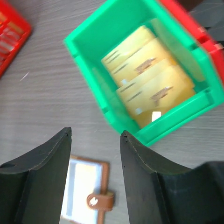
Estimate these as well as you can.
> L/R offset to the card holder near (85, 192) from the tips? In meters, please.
0.017 meters left
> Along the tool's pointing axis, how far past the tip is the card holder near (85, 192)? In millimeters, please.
5 millimeters
